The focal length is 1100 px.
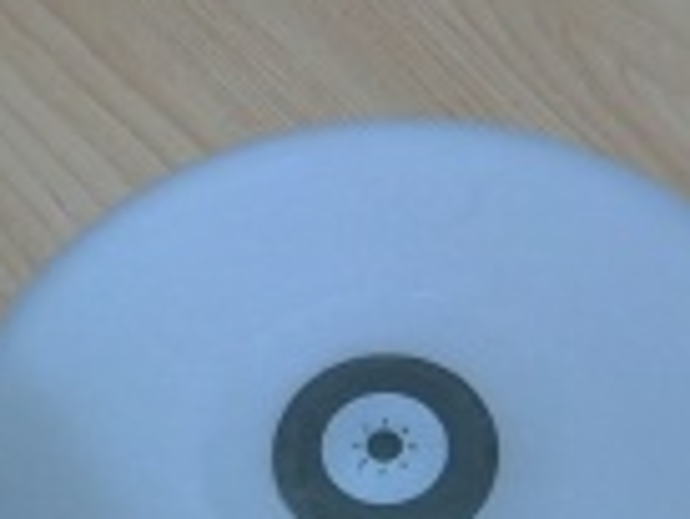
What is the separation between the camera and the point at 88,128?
0.975ft

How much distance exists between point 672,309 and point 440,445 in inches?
0.80

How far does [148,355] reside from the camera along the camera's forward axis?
0.268 ft

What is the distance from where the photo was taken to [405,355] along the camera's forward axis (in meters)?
0.081

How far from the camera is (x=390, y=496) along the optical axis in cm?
7.7

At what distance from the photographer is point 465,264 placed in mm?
85

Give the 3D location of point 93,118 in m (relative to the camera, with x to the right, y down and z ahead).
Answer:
(-0.069, -0.039, 0.300)

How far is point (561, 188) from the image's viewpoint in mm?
88

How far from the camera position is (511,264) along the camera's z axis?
0.278ft

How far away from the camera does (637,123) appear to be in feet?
0.930

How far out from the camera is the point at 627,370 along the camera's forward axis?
0.080 meters

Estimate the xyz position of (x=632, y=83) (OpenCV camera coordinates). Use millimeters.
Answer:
(75, -46, 292)

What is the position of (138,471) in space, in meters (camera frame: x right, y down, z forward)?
(-0.015, 0.015, 0.077)
